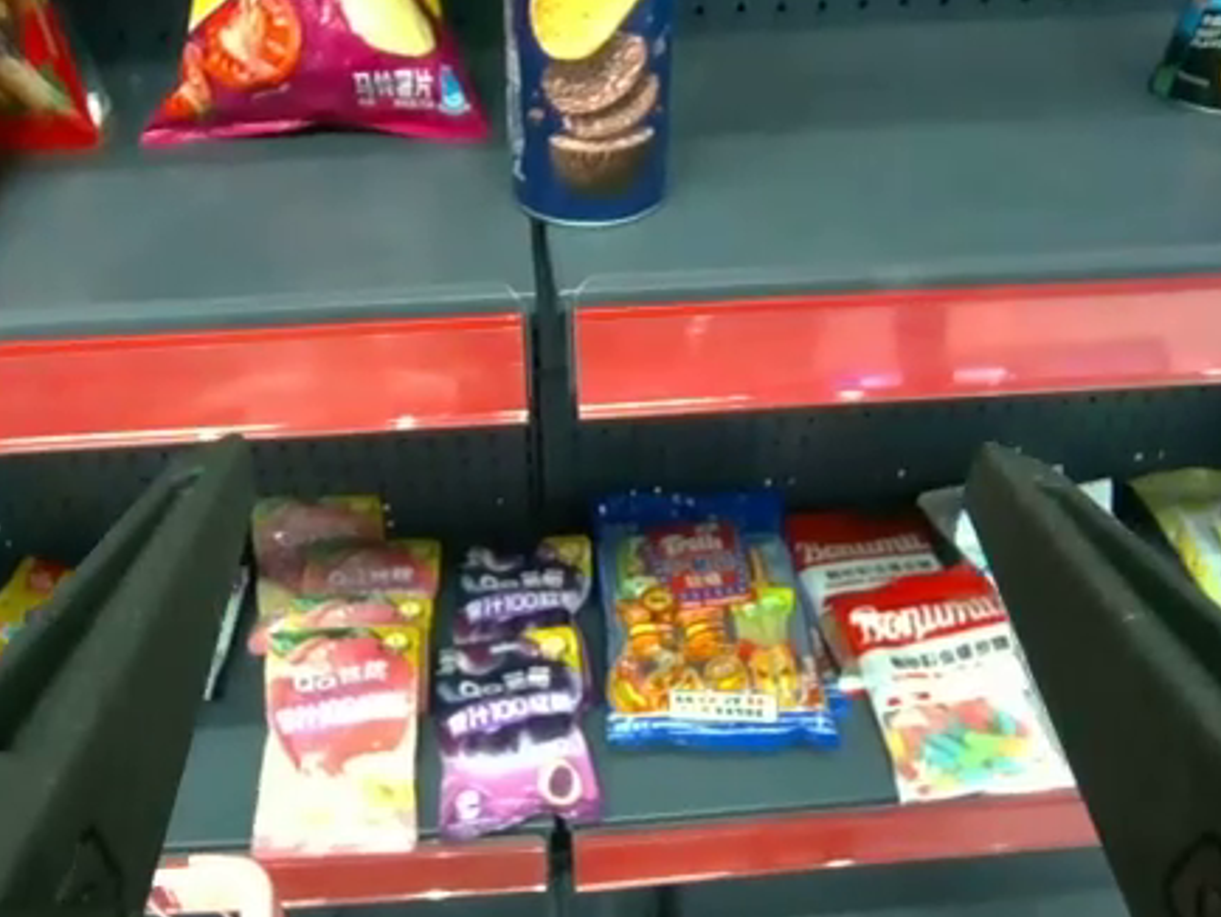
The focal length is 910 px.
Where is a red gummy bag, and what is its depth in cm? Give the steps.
Pixel: (302, 60)
Edge pixels: (180, 68), (458, 64)
Size in pixels = sqrt((458 - 180)^2 + (68 - 64)^2) = 278 px
Physical size: about 13.2 cm
Distance from the camera = focal length * physical size / size in pixels = 910 * 13.2 / 278 = 43.2 cm
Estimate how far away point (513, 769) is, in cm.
62.4
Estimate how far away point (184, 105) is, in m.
0.434
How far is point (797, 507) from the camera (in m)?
0.819
